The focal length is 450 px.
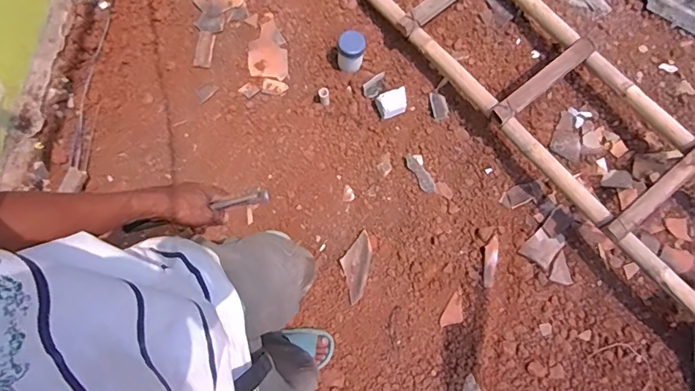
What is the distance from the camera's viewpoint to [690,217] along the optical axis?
1458 millimetres

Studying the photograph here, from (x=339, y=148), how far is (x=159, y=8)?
2.830 feet

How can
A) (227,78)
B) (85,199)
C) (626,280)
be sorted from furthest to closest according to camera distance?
(227,78), (626,280), (85,199)

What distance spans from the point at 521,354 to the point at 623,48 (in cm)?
112.5

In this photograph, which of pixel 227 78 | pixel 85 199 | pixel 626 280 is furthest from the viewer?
pixel 227 78

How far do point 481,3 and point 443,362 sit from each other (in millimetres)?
1258

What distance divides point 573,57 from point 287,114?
0.941 metres

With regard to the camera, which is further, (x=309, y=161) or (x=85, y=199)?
(x=309, y=161)

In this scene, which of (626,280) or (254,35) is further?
(254,35)

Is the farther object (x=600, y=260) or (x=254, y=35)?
(x=254, y=35)

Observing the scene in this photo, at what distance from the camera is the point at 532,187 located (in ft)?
4.879

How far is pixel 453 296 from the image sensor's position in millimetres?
1420

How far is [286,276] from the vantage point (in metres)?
0.792

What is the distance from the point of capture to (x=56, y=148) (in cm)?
155.9

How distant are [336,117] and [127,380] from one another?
4.325ft

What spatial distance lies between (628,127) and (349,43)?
0.985 metres

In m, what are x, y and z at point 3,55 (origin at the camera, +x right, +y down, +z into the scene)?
(-1.111, -0.452, 1.457)

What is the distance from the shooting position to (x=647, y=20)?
5.293 feet

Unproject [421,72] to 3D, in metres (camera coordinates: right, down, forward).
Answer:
(0.268, -0.446, 1.631)

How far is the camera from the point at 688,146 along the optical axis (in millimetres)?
1350

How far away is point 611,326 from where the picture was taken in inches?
54.46

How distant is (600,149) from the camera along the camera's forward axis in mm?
1512

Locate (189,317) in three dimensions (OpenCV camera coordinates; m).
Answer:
(-0.146, 0.113, 0.417)
